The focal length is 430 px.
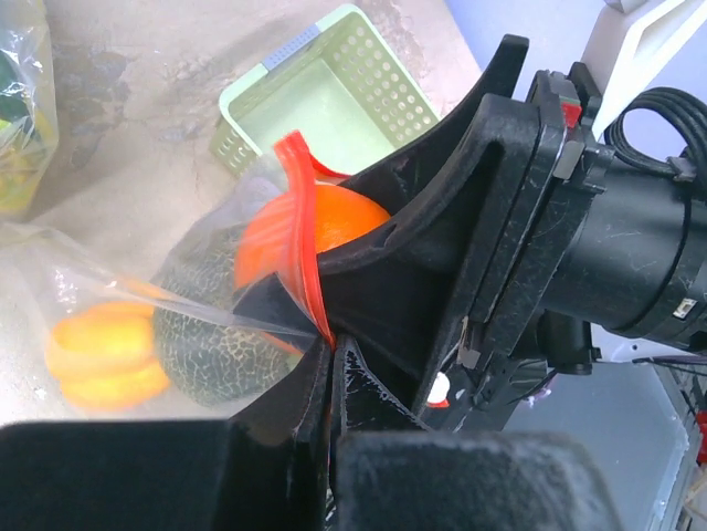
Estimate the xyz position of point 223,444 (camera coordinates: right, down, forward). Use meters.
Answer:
(-0.010, 0.013, 0.033)

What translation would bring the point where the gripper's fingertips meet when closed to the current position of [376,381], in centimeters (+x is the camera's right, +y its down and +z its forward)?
(1.2, 0.1, -5.0)

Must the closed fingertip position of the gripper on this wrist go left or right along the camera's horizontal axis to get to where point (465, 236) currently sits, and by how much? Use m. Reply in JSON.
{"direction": "right", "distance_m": 0.036}

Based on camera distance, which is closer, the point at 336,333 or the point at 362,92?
the point at 336,333

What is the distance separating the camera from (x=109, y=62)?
0.384 metres

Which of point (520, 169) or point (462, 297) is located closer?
point (520, 169)

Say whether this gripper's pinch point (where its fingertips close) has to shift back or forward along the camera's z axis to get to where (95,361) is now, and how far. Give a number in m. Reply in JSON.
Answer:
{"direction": "forward", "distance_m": 0.163}

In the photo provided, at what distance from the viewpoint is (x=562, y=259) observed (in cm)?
12.7

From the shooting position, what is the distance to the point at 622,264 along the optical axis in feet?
0.410

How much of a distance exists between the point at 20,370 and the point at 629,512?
2.874 feet

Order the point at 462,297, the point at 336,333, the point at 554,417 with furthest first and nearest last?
the point at 554,417, the point at 336,333, the point at 462,297

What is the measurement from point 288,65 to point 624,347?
45.5 centimetres

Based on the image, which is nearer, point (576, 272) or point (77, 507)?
point (77, 507)

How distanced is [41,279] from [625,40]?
396mm

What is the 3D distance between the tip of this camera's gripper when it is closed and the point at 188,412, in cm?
27.2

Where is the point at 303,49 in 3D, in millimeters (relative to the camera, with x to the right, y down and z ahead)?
(-53, -210, 407)

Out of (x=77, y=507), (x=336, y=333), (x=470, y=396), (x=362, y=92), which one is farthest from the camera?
(x=470, y=396)

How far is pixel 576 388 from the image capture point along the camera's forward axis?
0.682 m

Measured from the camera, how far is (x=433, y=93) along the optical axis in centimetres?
61.0

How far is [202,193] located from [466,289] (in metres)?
0.354

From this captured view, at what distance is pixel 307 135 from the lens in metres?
0.484

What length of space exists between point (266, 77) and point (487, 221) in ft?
1.125

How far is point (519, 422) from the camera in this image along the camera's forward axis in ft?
1.964

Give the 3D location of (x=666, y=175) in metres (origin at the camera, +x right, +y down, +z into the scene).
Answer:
(0.096, -0.029, 0.132)

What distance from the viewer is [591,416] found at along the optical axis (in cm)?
69.5

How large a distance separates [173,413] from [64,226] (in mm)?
178

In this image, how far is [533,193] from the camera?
10.0 centimetres
